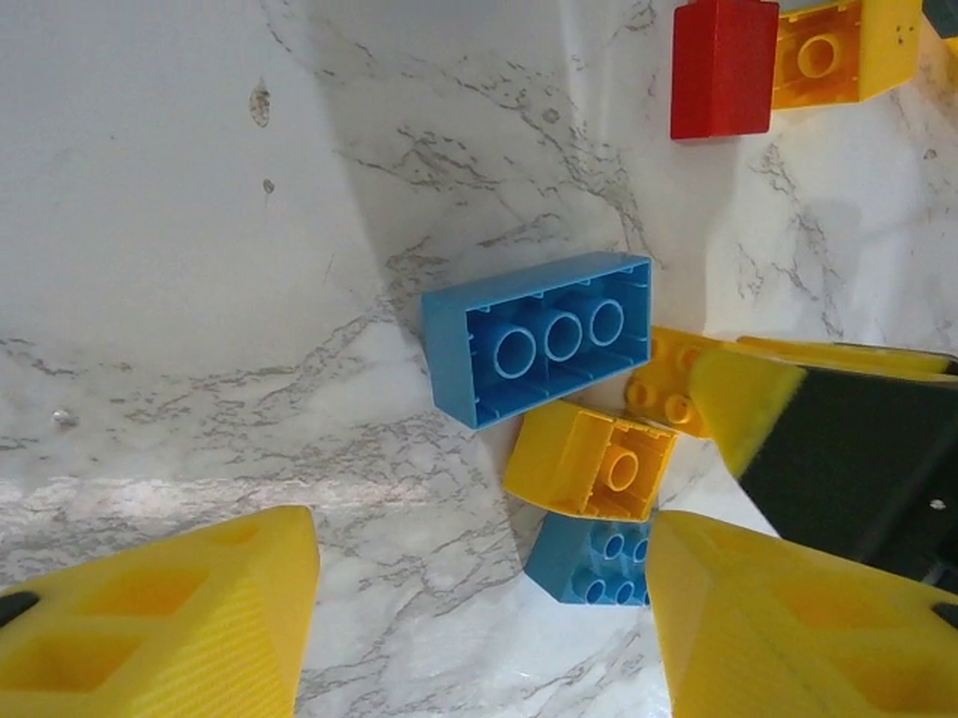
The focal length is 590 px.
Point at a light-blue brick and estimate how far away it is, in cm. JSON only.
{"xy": [542, 353], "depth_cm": 15.3}
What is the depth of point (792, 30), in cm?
20.2
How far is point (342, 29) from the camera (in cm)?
12.5
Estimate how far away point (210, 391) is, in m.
0.128
